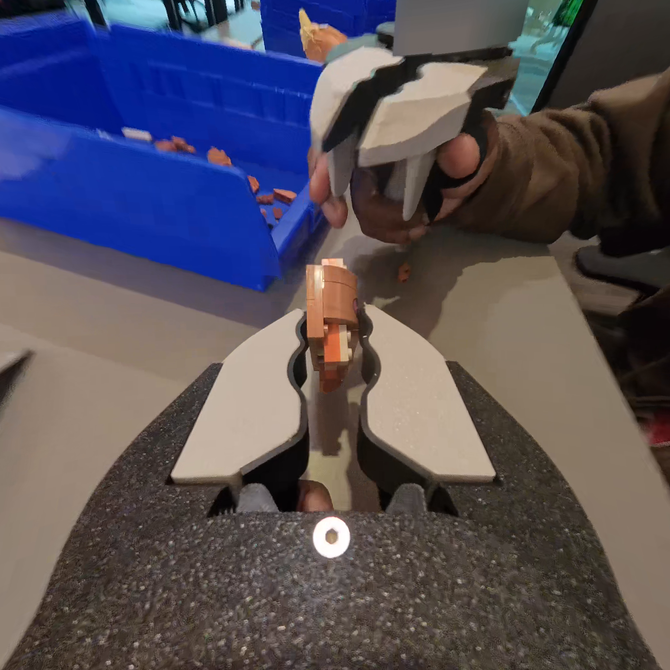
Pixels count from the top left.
The surface at (72, 102) lies at roughly 0.30 metres from the camera.
The blue bin at pixel (140, 207) lies at roughly 0.19 metres from the camera.
The grey tabletop at pixel (480, 362) lies at roughly 0.22 metres from the camera.
The lego assembly at pixel (331, 316) lies at roughly 0.12 metres from the camera.
The surface at (584, 162) lies at roughly 0.28 metres from the camera.
The surface at (236, 267) lies at roughly 0.22 metres from the camera.
In this image, the depth of the surface at (642, 311) is roughly 0.29 metres.
Seen from the camera, the surface at (374, 342) lies at a depth of 0.10 metres.
